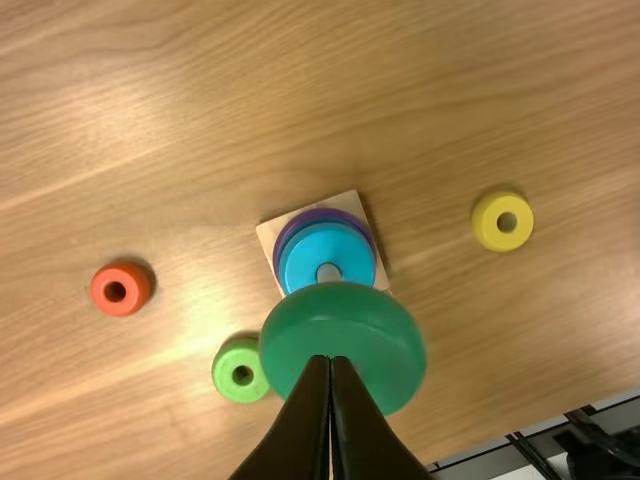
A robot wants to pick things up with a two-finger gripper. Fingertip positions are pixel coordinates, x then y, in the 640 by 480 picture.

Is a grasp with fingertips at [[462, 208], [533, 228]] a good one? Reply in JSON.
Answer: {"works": true}

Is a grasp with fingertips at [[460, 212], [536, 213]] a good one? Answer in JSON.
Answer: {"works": true}

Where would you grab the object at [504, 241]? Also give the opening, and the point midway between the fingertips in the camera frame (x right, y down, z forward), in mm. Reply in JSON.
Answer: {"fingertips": [[489, 261], [506, 180]], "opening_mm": 69, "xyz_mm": [146, -14, 327]}

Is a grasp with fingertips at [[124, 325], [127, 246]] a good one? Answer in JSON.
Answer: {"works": true}

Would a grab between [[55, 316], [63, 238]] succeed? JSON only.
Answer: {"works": false, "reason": "misses"}

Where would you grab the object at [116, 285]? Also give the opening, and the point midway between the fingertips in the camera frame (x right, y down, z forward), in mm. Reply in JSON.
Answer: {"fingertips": [[103, 252], [146, 320]], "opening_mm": 65, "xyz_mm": [-162, 40, 318]}

